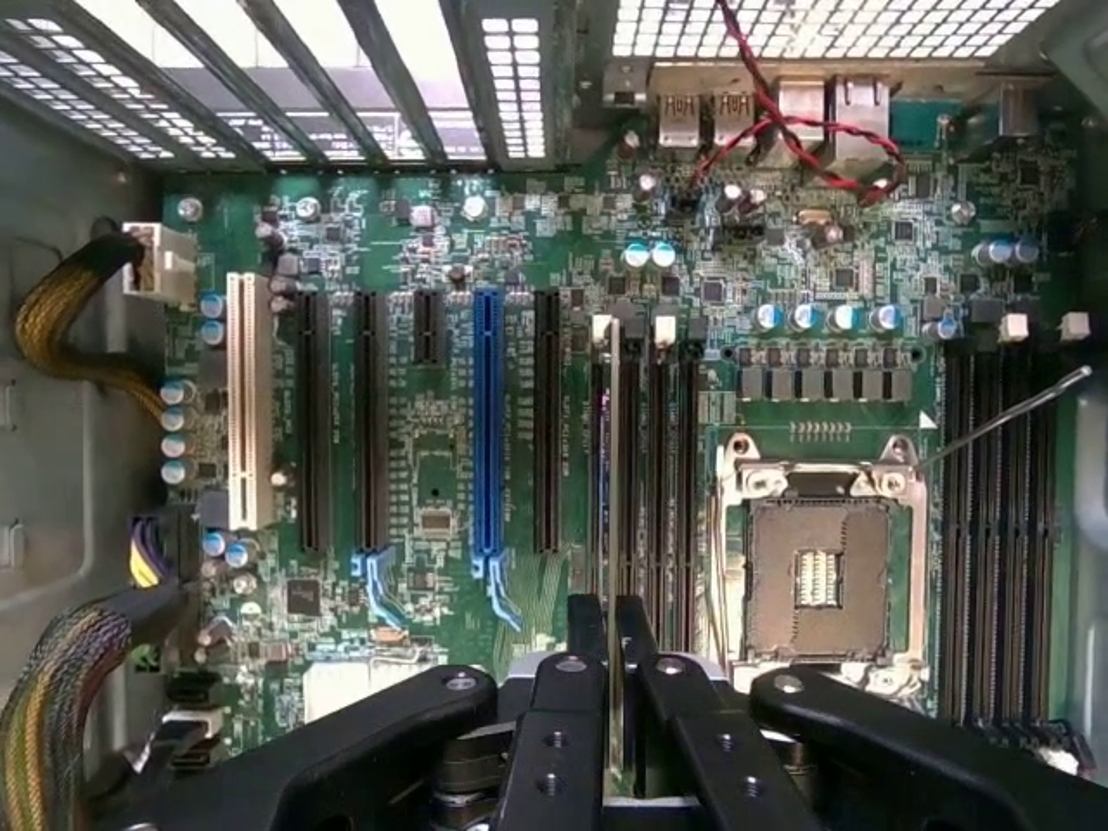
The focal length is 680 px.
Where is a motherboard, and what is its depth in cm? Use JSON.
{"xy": [468, 399], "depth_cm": 24.0}
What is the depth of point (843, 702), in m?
0.10
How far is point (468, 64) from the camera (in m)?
0.16
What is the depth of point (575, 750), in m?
0.08
